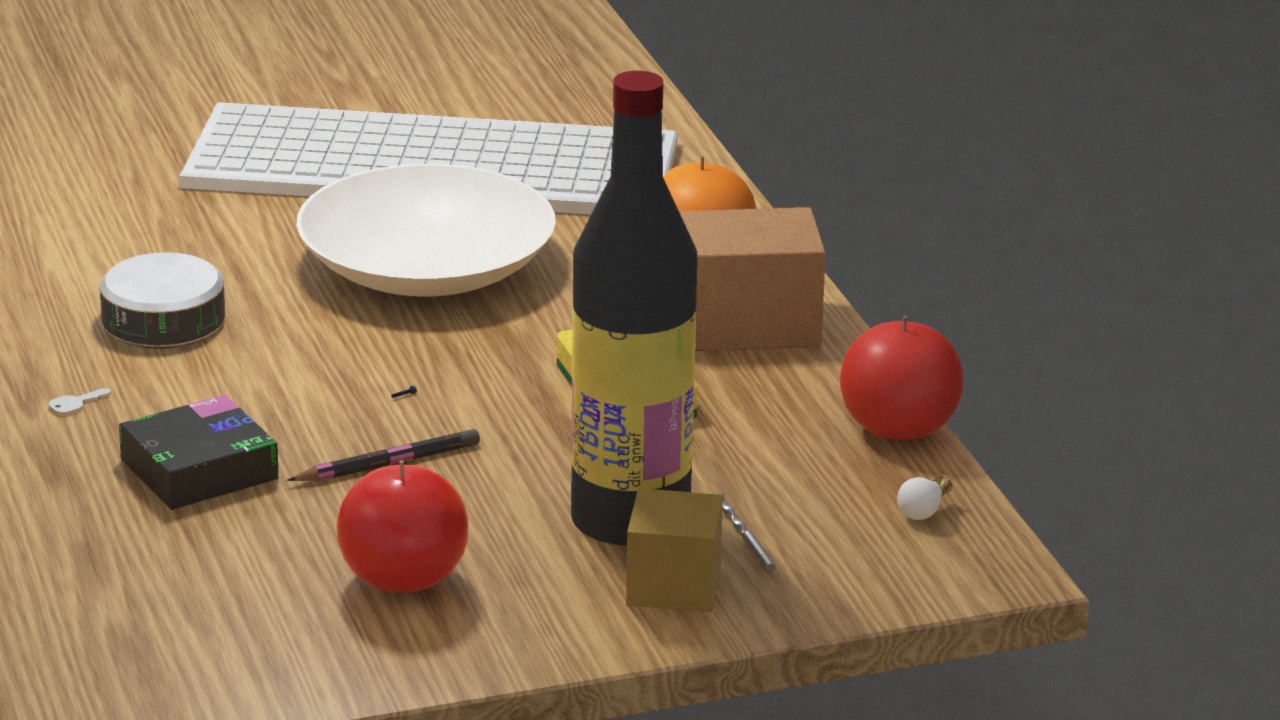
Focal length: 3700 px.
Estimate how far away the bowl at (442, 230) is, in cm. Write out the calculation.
Real span ≈ 18.0 cm
Opposite edges: (298, 230), (552, 230)
Span in pixels = 552 - 298 = 254 px
Depth = focal length * real span / span in pixels = 3700 * 18.0 / 254 = 262.2 cm
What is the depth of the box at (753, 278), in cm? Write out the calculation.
Real span ≈ 9.8 cm
Opposite edges: (751, 209), (756, 348)
Span in pixels = sqrt((756 - 751)^2 + (348 - 209)^2) = 139 px
Depth = focal length * real span / span in pixels = 3700 * 9.8 / 139 = 260.9 cm
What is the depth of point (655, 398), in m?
2.266
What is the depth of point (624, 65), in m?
2.962
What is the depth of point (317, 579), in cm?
227.3
